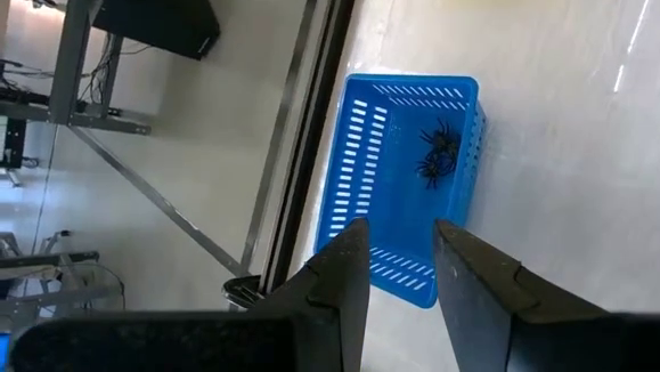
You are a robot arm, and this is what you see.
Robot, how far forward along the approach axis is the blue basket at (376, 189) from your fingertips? 0.209 meters
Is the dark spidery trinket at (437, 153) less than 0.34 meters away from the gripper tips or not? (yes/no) Yes
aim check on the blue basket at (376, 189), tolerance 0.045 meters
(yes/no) No
